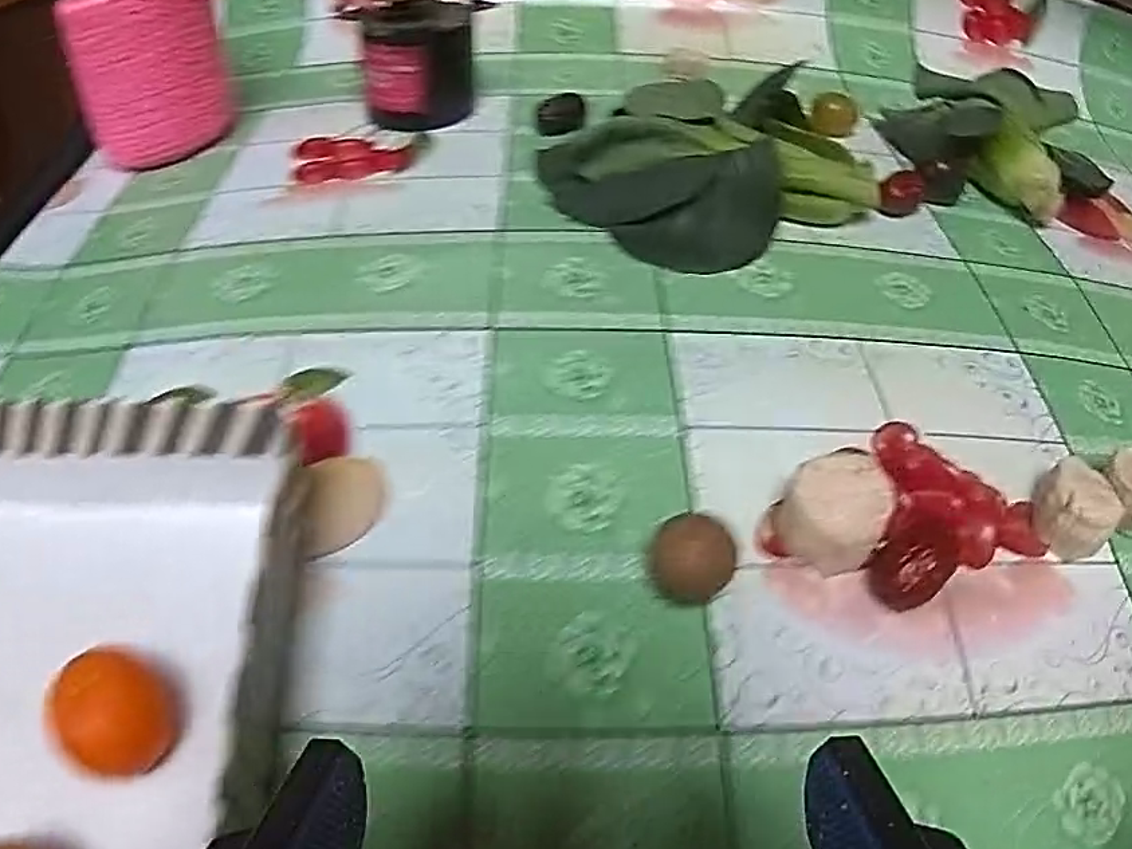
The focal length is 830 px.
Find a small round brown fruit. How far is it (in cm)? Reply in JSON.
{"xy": [694, 550], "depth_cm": 19.6}
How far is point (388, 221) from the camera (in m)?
0.309
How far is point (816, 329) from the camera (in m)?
0.276
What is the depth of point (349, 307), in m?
0.275
